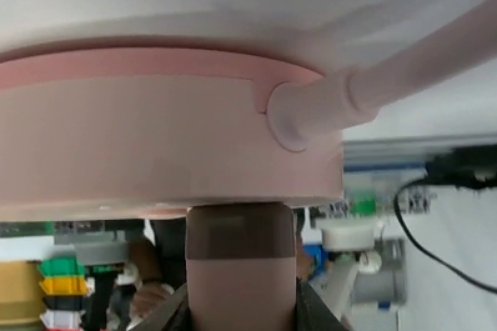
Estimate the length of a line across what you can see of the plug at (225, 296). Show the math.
Actual size: about 2.6 cm
Endpoints: (188, 298), (294, 294)
Apparent size = sqrt((294 - 188)^2 + (298 - 294)^2) = 106 px
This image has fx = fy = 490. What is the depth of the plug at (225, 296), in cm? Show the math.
Distance = focal length * actual size / apparent size = 490 * 2.6 / 106 = 12.0 cm
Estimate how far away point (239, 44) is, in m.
0.087
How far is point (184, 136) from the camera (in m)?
0.089
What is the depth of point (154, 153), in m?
0.088
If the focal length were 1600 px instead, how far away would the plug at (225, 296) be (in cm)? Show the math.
Distance = focal length * actual size / apparent size = 1600 * 2.6 / 106 = 39.2 cm
